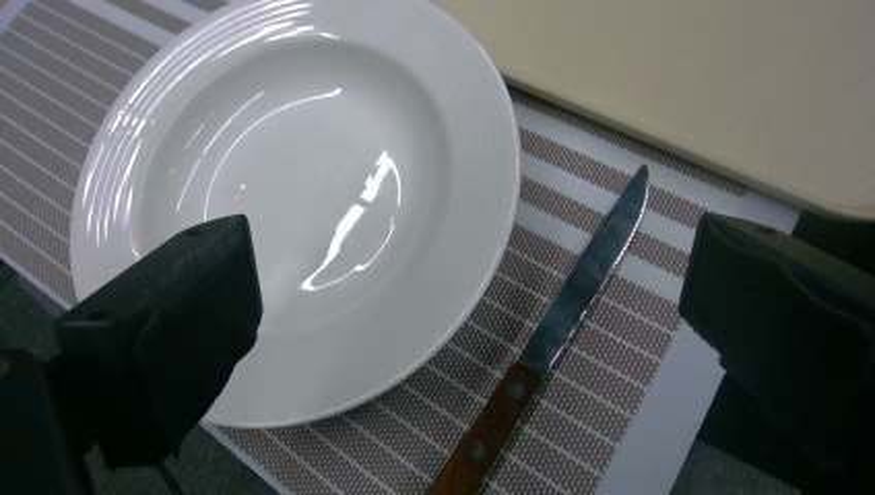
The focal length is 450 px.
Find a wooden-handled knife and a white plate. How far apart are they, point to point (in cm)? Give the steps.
Wooden-handled knife: at (558, 335), depth ≈ 18.7 cm
White plate: at (287, 194), depth ≈ 22.7 cm
Difference in the image plane ≈ 14.1 cm
Depth difference = 22.7 − 18.7 = 4.0 cm
Total distance = √(difference in the image plane² + depth difference²) = √(14.1² + 4.0²) = 14.7 cm
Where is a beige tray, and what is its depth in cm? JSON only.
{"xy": [700, 83], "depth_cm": 21.0}
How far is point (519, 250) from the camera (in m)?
0.205
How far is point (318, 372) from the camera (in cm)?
17.8
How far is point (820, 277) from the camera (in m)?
0.065
